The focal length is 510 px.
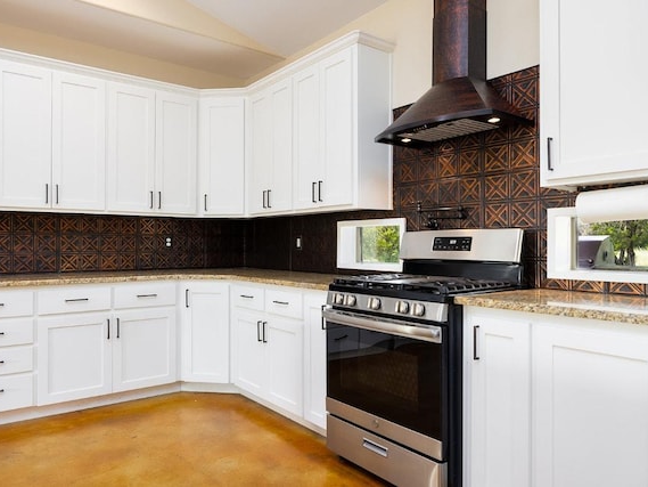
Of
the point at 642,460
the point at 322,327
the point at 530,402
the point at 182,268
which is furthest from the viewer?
the point at 182,268

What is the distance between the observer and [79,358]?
335cm

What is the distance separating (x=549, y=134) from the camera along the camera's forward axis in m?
2.16

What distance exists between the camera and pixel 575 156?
2078 mm

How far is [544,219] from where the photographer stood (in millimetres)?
2481

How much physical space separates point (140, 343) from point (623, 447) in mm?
3003

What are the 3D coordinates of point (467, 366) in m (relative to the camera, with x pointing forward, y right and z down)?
(2.14, 0.60, 0.52)

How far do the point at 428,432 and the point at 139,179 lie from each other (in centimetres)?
285

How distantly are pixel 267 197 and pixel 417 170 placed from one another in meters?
1.26

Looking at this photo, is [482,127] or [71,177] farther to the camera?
[71,177]

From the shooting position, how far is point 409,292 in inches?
89.5

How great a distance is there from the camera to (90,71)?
362cm

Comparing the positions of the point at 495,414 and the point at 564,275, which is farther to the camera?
the point at 564,275

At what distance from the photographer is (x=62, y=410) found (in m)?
3.36

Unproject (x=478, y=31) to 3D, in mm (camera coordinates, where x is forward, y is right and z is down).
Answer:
(2696, 818, -1120)

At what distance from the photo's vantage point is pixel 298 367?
3066mm

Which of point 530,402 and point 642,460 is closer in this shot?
point 642,460

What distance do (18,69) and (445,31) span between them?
2.77 metres

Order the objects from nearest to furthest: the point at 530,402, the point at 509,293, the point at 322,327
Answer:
the point at 530,402 < the point at 509,293 < the point at 322,327

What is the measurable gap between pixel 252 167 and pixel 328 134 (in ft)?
3.32

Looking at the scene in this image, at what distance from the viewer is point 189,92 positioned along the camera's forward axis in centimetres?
409

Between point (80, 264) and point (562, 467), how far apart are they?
11.5 ft

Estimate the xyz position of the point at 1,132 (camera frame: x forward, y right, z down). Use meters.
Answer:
(3.30, -2.13, -0.73)
